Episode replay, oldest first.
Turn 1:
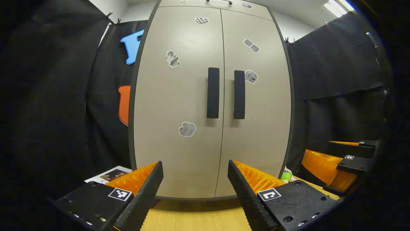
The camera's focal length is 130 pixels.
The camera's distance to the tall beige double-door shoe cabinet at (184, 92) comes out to 334 millimeters.
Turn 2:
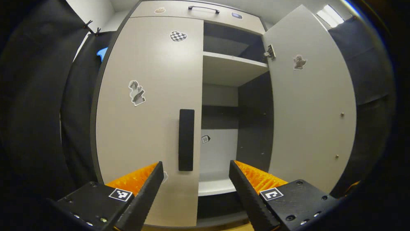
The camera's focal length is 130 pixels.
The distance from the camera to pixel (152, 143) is 253 millimeters.
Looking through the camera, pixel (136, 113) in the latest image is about 247 millimeters away.
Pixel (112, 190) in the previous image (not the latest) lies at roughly 64 millimeters from the camera.
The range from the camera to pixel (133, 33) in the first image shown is 648 millimeters.
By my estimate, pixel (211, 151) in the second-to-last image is 353 millimeters from the camera.
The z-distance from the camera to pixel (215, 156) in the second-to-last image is 355 millimeters.
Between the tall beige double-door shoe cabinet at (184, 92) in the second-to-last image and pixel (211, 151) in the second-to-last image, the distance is 196 millimeters.
